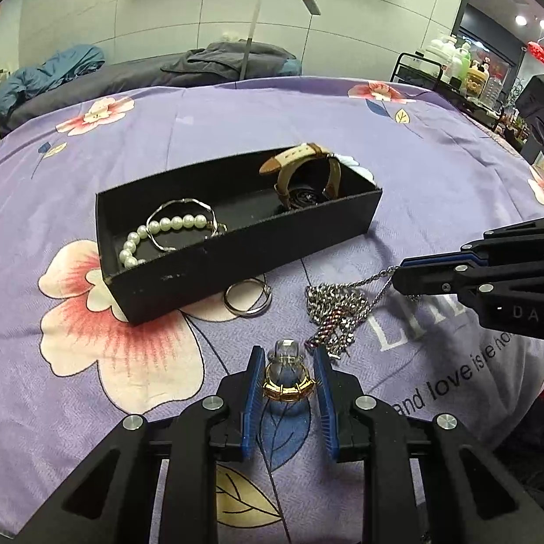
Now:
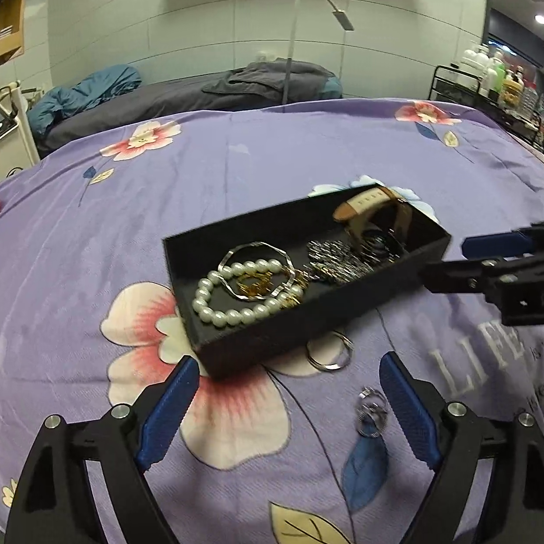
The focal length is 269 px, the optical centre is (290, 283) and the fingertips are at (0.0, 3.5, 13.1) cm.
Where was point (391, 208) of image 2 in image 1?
[322, 166]
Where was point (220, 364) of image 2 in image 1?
[134, 304]
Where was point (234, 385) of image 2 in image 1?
[151, 329]
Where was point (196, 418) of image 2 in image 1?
[113, 362]
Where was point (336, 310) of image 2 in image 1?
[252, 253]
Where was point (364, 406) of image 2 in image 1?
[280, 357]
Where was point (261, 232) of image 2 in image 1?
[190, 188]
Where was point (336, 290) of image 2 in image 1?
[251, 226]
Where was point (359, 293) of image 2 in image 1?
[277, 236]
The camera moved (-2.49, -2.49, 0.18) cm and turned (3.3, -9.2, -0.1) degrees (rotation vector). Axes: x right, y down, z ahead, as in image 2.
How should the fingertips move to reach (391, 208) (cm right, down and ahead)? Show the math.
In image 1: (322, 166)
Lens distortion: too large to triangulate
Depth by eye: about 23.0 cm
Right of the camera: about 9.4 cm
Down from the camera: about -7.0 cm
From the fingertips = (right, down, depth) - fingertips = (9.4, -7.0, 23.0) - (0.0, 3.5, 13.1) = (9.4, -10.5, 9.9) cm
Between the fingers? no
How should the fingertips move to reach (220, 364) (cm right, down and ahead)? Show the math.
In image 1: (134, 304)
Lens distortion: large, but it mostly cancels out here
With the camera's turn undone = (134, 304) rotated by (-3.3, 9.2, 0.1) degrees = (186, 317)
Disparity in y = 317 - 364 = -47 px
Pixels from centre = 317 - 283 = 34 px
Depth = (focal length * move down - pixels from centre * move ahead) / disparity = (269 * (-2.49) - 34 * 0.18) / (-47) = (-669.81 - 6.12) / (-47) = -675.93 / (-47) = 14.4 cm
Right of the camera: about -4.0 cm
Down from the camera: about 4.6 cm
From the fingertips = (right, down, depth) - fingertips = (-4.0, 4.6, 14.4) - (0.0, 3.5, 13.1) = (-4.0, 1.1, 1.3) cm
Between the fingers? maybe
